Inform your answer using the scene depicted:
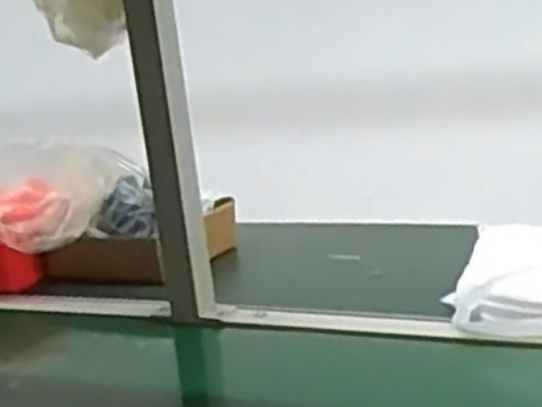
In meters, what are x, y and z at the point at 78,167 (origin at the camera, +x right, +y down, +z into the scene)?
(-0.275, -0.052, 1.331)

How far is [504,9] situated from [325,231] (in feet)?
3.029

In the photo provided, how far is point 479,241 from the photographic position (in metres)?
1.180

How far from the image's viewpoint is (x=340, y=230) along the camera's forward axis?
4.144 ft

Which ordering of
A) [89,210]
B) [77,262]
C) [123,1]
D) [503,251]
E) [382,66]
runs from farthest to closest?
[382,66]
[77,262]
[89,210]
[503,251]
[123,1]

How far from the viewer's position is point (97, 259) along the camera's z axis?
5.585ft

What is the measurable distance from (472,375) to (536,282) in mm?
153

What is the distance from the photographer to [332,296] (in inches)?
50.67

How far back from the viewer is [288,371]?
3.586 feet

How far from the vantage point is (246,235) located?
4.504ft

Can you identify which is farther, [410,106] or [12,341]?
[410,106]

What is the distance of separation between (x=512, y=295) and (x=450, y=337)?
0.077 m

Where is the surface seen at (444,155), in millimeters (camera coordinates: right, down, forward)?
(386, -107, 2059)

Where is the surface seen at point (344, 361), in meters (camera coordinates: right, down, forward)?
(0.085, 0.184, 1.070)

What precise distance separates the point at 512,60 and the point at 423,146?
0.267 meters

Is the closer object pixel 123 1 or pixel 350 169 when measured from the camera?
pixel 123 1

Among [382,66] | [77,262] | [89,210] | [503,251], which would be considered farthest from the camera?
[382,66]

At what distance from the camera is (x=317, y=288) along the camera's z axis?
1292mm

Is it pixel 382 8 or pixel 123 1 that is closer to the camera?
pixel 123 1

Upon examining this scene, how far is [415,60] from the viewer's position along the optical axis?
6.324ft

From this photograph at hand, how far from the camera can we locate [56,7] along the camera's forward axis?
105.7cm

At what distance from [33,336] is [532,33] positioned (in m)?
1.246

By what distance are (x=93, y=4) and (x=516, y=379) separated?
61.4 centimetres
